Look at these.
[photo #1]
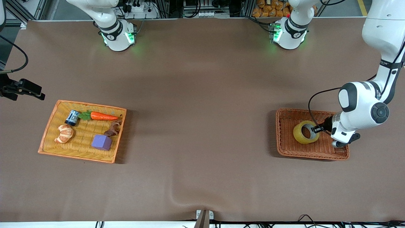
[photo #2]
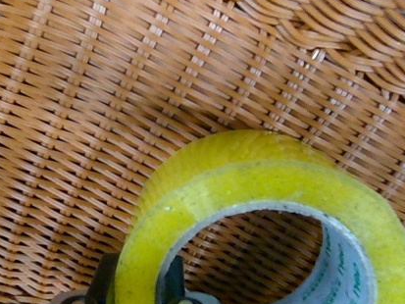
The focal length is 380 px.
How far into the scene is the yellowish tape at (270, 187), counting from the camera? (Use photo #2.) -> 13.0 centimetres
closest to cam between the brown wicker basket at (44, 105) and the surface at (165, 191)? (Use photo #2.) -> the surface at (165, 191)
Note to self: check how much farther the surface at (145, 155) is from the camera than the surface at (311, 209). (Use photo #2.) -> 4.4 centimetres
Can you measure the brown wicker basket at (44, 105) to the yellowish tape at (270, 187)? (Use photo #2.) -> 10.3 centimetres
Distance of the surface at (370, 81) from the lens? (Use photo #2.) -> 17.9 centimetres
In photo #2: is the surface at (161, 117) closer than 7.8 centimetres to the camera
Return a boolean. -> false
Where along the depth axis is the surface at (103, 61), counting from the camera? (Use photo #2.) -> 16.1 centimetres
